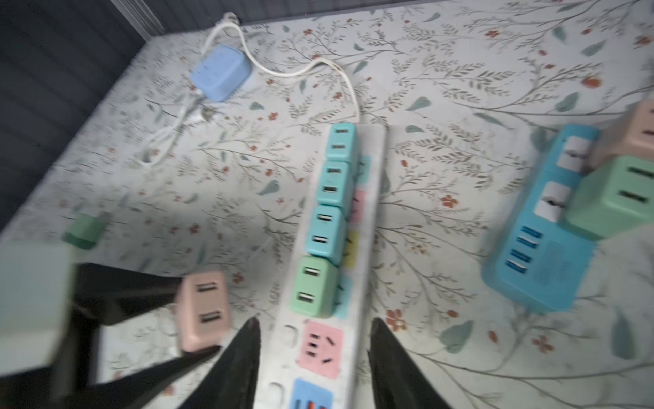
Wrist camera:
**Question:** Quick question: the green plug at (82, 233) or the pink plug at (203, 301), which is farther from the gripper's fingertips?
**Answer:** green plug

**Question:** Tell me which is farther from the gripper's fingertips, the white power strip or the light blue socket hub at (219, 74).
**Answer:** light blue socket hub

